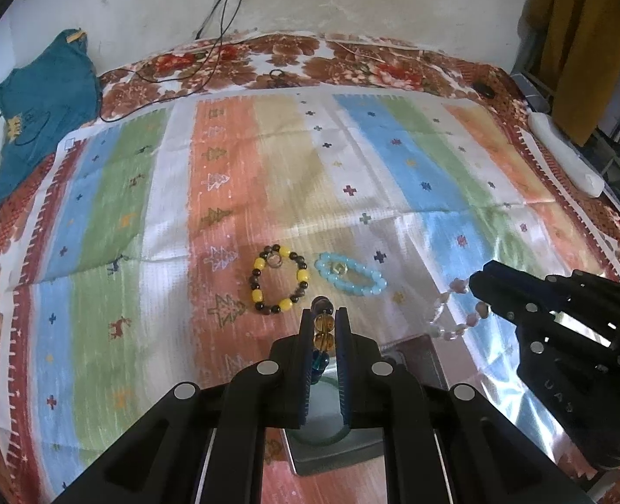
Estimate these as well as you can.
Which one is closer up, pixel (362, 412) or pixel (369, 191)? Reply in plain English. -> It looks like pixel (362, 412) is nearer.
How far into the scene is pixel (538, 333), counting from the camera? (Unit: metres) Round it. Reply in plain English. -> Looks like 0.09m.
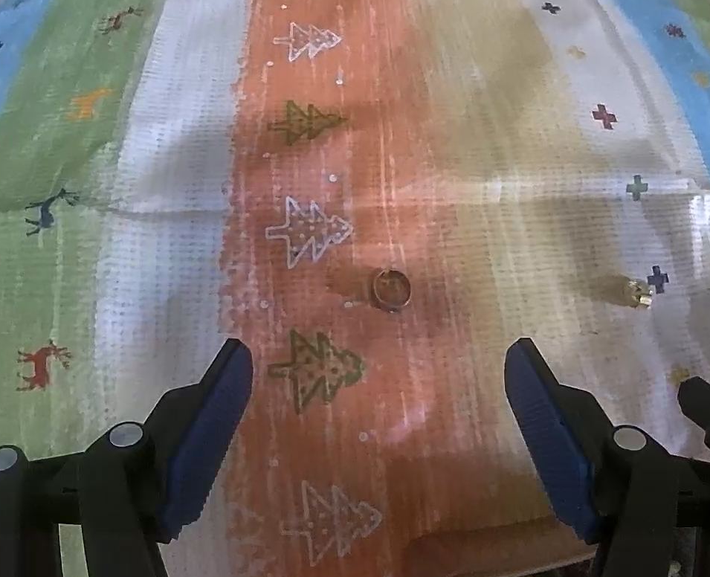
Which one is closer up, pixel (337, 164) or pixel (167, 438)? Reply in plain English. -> It looks like pixel (167, 438) is nearer.
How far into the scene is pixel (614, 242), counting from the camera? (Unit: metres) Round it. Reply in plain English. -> Looks like 0.22m.
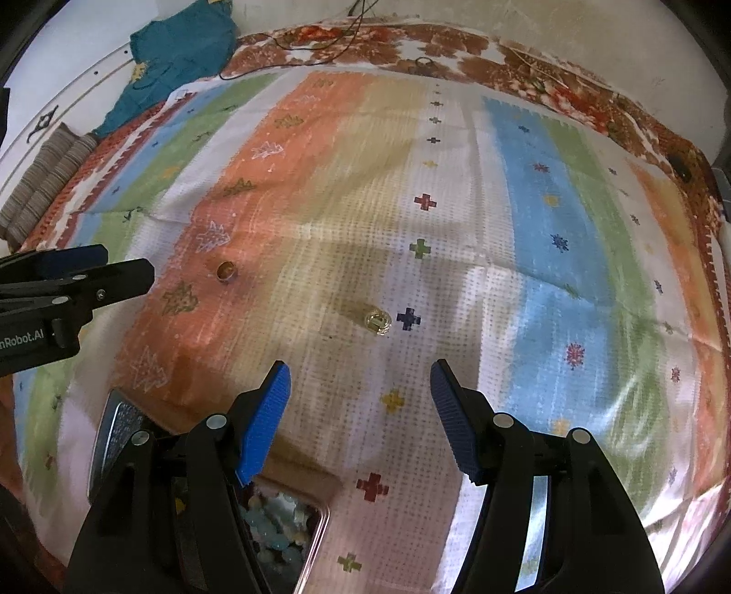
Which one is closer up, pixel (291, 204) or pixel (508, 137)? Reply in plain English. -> It looks like pixel (291, 204) is nearer.
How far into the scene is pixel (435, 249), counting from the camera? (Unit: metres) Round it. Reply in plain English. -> Looks like 0.21m.
